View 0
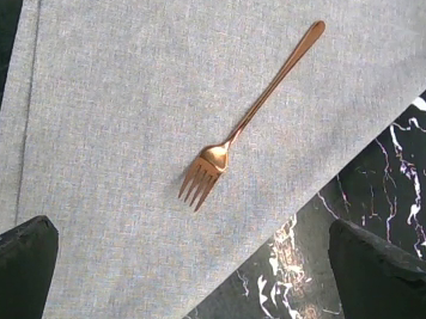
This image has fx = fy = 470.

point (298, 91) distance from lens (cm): 40.4
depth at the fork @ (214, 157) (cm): 36.4
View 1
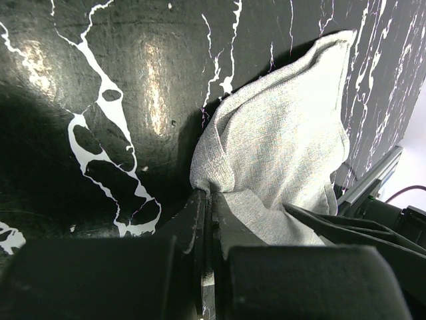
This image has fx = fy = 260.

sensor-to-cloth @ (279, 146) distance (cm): 19.6
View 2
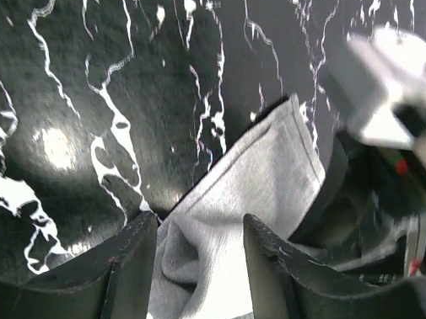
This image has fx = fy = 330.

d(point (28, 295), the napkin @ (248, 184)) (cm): 20.1
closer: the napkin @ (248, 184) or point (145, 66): point (145, 66)
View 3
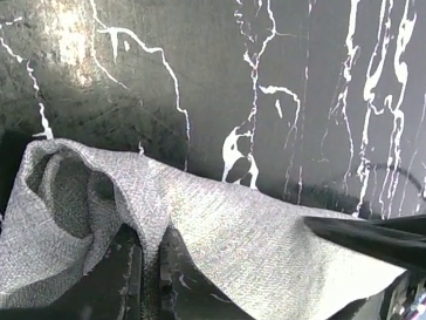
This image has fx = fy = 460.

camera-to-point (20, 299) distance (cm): 12.6
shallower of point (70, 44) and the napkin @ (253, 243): point (70, 44)
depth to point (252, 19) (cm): 18.3
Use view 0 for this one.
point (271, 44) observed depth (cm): 39.8
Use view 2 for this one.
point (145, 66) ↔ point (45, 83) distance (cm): 5.3
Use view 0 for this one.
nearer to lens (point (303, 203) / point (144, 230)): point (144, 230)
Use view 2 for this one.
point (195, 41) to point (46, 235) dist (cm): 13.6
